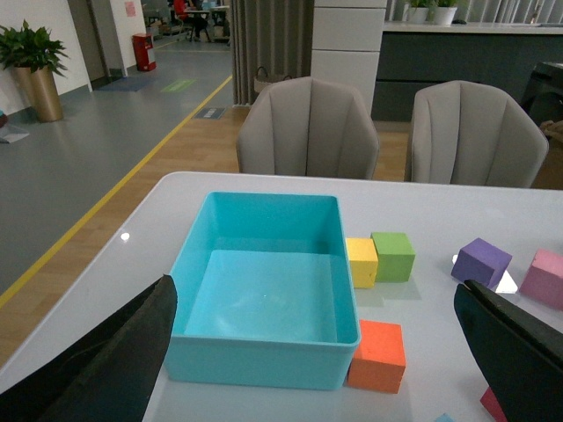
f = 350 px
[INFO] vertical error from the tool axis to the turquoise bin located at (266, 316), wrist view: 13 inches down
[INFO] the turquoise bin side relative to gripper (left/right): left
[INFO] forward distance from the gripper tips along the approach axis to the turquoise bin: 12 inches
